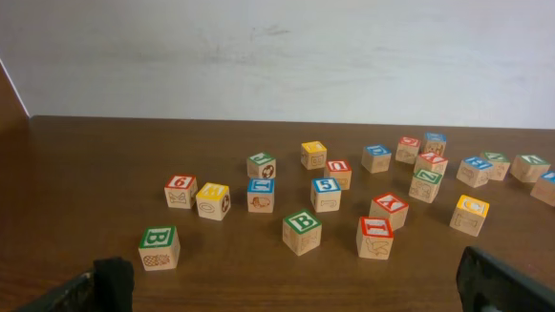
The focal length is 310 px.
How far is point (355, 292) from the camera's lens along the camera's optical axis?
0.916 feet

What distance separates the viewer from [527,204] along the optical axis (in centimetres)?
39.3

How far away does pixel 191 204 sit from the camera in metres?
0.39

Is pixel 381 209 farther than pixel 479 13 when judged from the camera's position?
No

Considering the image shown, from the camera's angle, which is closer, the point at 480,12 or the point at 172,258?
the point at 172,258

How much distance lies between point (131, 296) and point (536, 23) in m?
0.69

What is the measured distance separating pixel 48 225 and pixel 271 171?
0.903 ft

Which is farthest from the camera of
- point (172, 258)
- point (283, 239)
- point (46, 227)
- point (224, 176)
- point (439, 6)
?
point (439, 6)

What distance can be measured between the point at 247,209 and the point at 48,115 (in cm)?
53.6

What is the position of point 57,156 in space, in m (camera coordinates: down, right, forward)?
(0.002, -0.352, 0.504)

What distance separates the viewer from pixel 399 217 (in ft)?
1.13

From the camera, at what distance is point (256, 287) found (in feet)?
0.94

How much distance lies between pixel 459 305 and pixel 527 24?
20.02 inches

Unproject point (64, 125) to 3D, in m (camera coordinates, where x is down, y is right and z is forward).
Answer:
(-0.059, -0.415, 0.613)

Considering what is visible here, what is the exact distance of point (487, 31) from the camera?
1.715 feet

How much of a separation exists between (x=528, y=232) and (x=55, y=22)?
2.576 feet

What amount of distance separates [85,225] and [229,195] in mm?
170

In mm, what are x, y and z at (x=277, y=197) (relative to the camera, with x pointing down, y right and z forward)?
(54, 0, 408)

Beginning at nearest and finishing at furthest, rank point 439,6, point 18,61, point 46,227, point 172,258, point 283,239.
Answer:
1. point 172,258
2. point 283,239
3. point 46,227
4. point 439,6
5. point 18,61

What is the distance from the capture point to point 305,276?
29.6 centimetres

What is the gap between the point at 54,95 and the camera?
629 mm

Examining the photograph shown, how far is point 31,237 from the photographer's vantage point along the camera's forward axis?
346mm

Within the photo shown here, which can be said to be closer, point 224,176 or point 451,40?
point 224,176
